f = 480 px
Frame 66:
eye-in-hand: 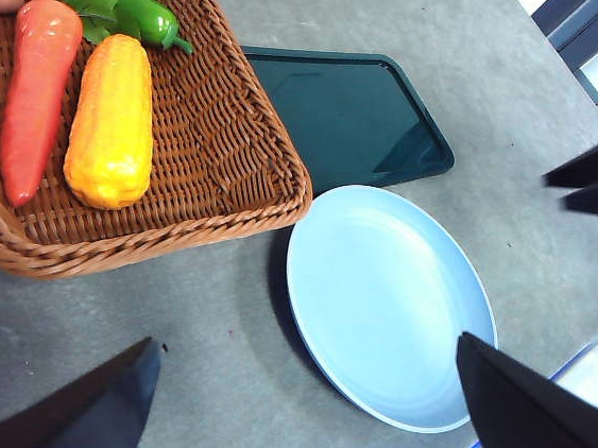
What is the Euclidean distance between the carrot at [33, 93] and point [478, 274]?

approx. 16.0 inches

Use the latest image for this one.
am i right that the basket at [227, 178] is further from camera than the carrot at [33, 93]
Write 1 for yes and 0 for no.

1

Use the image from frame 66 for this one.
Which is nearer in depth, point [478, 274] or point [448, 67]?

point [478, 274]

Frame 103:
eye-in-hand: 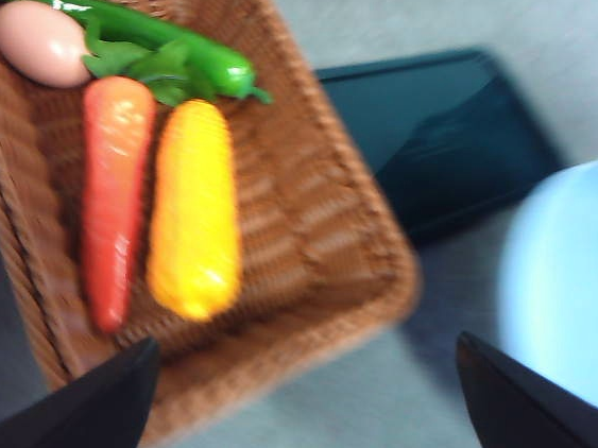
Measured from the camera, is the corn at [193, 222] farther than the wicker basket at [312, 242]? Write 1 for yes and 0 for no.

0

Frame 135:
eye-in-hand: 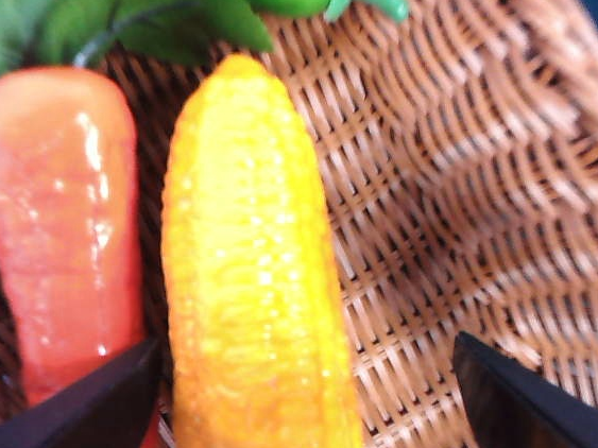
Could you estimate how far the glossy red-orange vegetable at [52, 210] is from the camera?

approx. 4.6 inches

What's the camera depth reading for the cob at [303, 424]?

approx. 4.2 inches

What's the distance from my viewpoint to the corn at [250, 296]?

approx. 4.4 inches

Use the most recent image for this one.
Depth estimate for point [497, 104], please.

approx. 5.0 inches

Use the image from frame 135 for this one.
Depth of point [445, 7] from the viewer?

approx. 5.0 inches

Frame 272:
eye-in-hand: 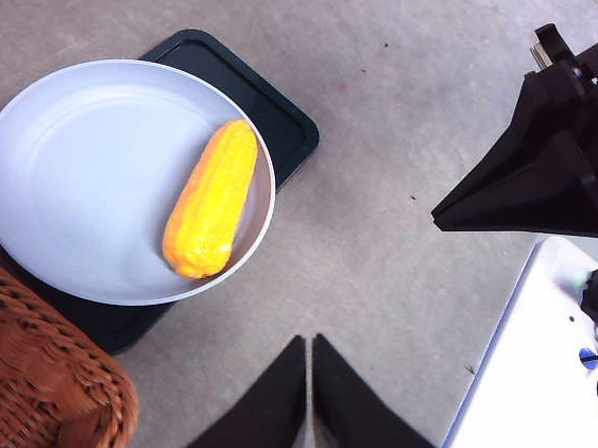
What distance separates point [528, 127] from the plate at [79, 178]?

approx. 12.2 inches

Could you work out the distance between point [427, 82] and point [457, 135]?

approx. 2.8 inches

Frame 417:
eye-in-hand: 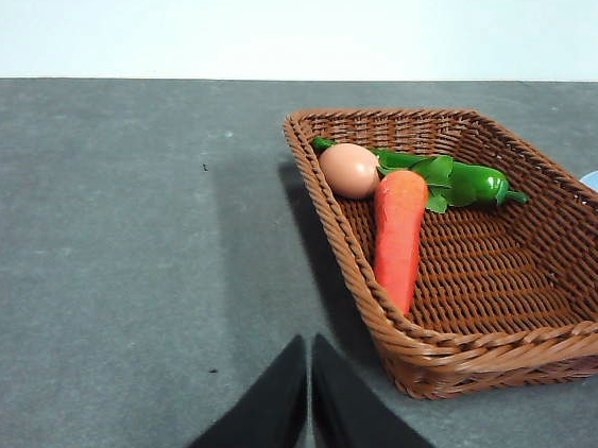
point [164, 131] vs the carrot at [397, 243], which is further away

point [164, 131]

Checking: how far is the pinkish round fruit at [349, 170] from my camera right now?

approx. 15.4 inches

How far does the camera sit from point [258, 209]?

approx. 16.2 inches

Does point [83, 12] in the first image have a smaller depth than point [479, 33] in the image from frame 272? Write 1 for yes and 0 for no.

1

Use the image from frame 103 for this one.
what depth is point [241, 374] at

approx. 8.9 inches

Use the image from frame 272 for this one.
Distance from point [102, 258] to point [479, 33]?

approx. 20.6 inches

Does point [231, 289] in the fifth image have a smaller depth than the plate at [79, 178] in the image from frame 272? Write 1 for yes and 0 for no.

1

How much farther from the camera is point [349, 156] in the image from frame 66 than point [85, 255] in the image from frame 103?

8.3 inches

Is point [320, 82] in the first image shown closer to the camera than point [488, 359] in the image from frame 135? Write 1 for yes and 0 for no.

0

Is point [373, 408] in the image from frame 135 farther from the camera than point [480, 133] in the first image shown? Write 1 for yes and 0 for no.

0

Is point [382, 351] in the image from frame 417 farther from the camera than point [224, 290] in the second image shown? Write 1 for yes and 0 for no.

0

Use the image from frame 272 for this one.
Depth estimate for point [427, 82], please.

approx. 21.4 inches

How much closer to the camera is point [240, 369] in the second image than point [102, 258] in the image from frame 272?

4.8 inches

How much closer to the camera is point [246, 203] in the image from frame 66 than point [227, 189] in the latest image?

3.6 inches

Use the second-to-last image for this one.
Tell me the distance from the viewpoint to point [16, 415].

approx. 11.6 inches

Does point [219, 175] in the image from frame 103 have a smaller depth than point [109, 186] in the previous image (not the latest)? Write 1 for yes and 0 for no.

1

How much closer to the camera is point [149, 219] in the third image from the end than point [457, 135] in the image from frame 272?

14.8 inches

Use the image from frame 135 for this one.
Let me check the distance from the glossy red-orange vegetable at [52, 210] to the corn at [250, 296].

approx. 2.0 inches

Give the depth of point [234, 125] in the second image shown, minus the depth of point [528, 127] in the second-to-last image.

4.7 inches

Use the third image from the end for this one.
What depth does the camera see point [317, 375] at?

approx. 4.4 inches

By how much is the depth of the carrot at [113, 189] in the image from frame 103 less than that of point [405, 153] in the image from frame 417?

7.9 inches

